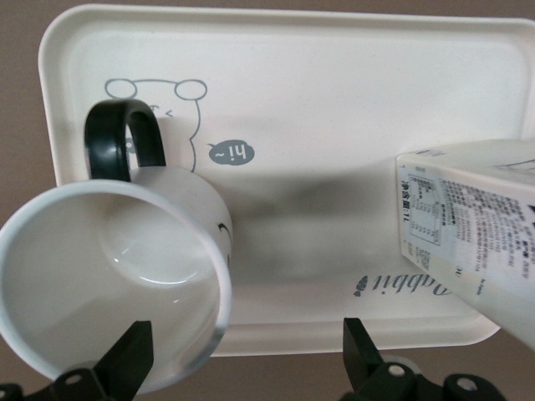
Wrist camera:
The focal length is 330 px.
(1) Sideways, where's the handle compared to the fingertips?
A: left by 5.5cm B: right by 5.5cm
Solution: A
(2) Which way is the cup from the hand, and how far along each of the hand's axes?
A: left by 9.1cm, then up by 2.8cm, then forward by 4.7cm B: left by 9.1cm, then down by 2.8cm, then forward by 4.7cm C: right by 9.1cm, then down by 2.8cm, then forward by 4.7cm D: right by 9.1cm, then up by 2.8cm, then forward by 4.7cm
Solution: A
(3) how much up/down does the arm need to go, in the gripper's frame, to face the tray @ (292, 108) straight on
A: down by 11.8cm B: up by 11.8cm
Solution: B
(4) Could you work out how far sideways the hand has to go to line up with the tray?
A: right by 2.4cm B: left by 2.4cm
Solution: A
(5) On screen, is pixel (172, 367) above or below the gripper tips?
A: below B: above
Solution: A
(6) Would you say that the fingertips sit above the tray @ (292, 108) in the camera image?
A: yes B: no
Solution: B
